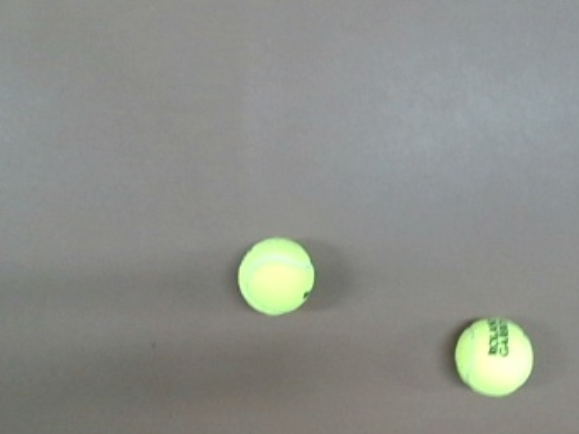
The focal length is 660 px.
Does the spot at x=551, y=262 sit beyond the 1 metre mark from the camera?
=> No
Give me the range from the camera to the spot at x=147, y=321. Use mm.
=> 645 millimetres
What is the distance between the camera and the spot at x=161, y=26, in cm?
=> 62.5 centimetres
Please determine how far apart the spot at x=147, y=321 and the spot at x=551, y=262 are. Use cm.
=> 39.0 centimetres
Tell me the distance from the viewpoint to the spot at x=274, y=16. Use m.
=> 0.612 metres
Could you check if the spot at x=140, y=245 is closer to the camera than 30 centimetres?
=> No
